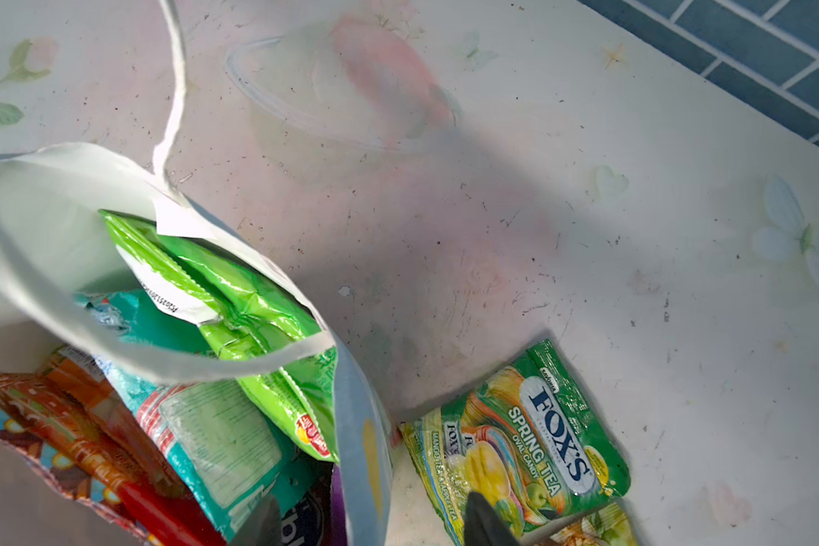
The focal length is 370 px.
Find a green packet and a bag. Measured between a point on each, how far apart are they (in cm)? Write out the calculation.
Green packet: at (517, 443), depth ≈ 31.8 cm
Bag: at (33, 214), depth ≈ 15.3 cm
Gap in the image plane ≈ 30.6 cm
Depth gap = 31.8 - 15.3 = 16.5 cm
Distance = √(gap in the image plane² + depth gap²) = √(30.6² + 16.5²) = 34.8 cm
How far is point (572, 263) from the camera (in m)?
0.374
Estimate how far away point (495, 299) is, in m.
0.370
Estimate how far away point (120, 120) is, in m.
0.425
